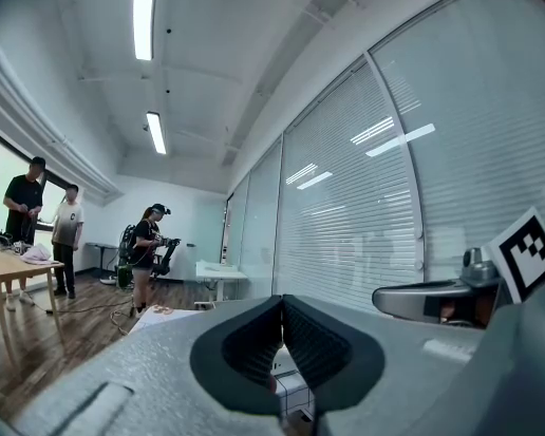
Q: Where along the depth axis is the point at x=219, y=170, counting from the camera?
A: 459.3 cm.
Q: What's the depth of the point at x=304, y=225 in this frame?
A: 109.7 cm.
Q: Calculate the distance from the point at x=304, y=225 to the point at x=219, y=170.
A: 420.8 cm.
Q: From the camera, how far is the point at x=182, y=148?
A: 388.4 cm.
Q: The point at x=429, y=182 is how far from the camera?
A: 42.8 cm.
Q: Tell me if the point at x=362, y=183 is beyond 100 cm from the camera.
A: No.
